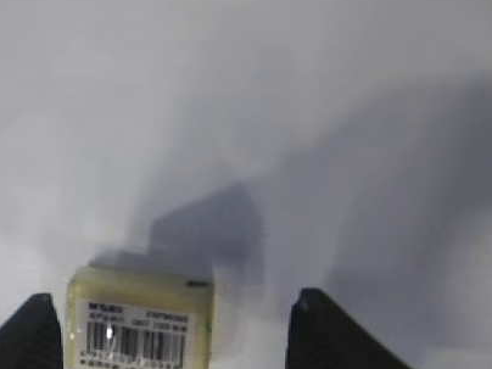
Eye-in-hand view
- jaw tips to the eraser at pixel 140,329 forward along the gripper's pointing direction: 0.7 cm
